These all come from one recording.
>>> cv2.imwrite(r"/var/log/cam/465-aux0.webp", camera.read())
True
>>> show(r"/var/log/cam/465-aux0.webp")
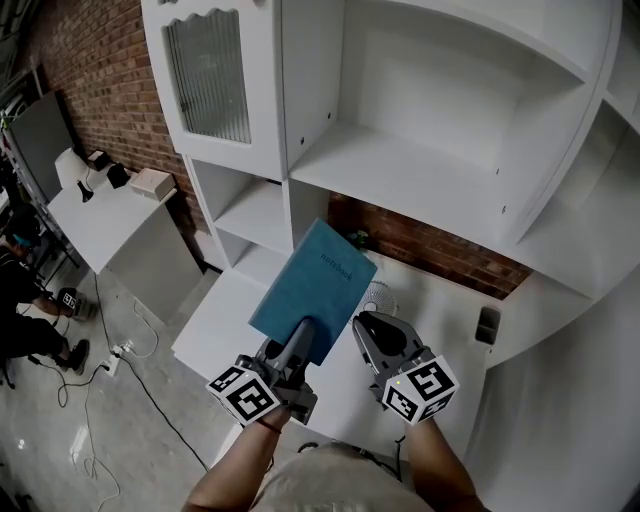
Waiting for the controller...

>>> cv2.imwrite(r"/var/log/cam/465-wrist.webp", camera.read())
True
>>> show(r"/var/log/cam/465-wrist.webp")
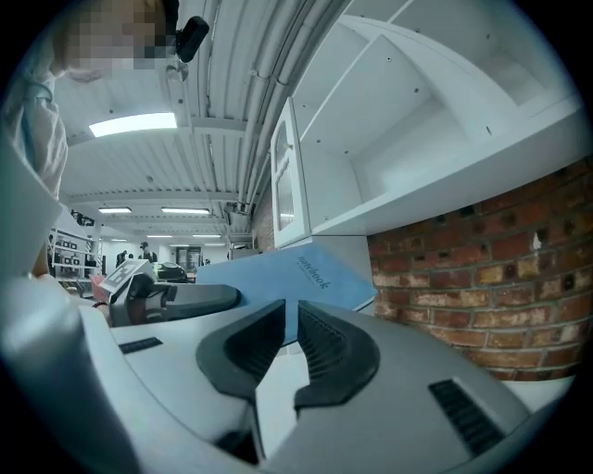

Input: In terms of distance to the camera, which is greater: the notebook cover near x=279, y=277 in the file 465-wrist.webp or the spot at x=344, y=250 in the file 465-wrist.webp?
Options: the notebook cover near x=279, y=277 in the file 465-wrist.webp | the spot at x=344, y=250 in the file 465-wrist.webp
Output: the spot at x=344, y=250 in the file 465-wrist.webp
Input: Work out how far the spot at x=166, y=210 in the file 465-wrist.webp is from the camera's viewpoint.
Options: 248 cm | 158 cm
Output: 248 cm
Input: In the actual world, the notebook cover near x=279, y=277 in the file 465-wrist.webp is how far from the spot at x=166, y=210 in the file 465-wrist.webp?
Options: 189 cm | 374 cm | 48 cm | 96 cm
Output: 374 cm
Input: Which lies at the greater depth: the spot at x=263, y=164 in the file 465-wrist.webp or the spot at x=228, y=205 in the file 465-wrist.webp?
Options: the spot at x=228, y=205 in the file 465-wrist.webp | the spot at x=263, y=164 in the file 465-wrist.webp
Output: the spot at x=228, y=205 in the file 465-wrist.webp
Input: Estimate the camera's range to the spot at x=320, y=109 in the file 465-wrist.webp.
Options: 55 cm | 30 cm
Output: 30 cm
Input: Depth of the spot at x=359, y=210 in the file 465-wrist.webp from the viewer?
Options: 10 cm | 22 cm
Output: 22 cm
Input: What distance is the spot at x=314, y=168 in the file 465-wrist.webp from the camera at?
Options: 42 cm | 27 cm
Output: 42 cm
